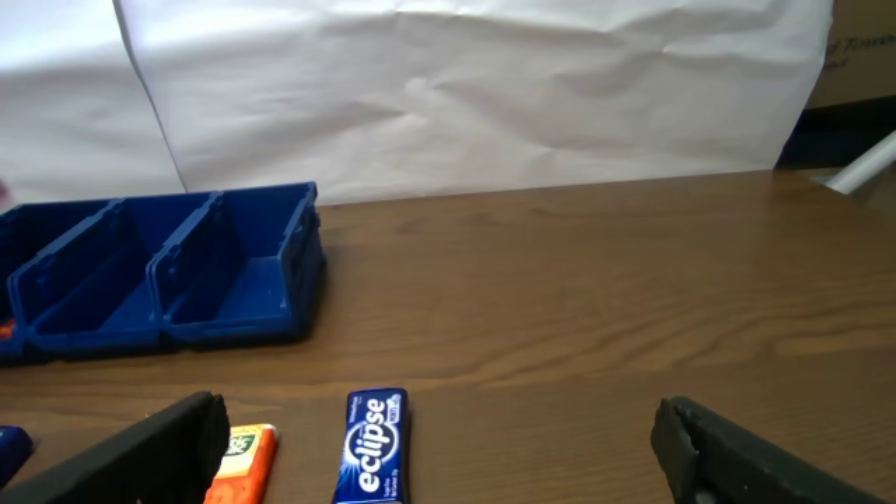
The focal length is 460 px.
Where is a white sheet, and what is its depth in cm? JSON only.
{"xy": [462, 98], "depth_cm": 55.8}
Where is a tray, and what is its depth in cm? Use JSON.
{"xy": [238, 280], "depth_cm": 45.7}
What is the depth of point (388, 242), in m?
0.520
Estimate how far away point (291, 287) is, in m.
0.363
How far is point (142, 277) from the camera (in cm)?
46.9
